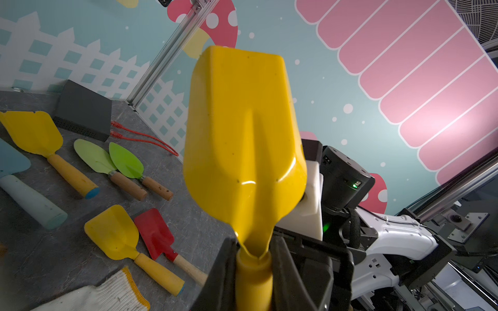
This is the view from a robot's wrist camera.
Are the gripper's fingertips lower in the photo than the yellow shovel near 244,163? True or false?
true
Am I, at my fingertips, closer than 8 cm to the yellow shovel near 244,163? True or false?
true
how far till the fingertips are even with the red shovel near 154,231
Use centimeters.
~20.7 cm
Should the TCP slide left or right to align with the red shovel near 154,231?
left
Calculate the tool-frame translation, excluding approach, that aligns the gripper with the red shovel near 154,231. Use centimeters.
21.6 cm left, 23.8 cm down
